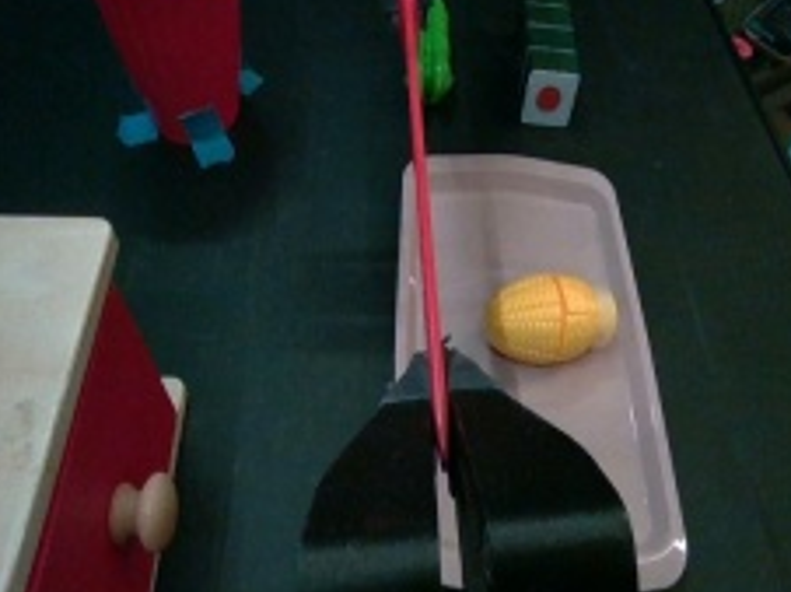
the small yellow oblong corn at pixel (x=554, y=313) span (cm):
7.8
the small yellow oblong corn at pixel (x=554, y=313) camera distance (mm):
303
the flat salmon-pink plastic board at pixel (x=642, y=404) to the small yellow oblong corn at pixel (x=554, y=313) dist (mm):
68
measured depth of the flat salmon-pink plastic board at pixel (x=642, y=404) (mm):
316
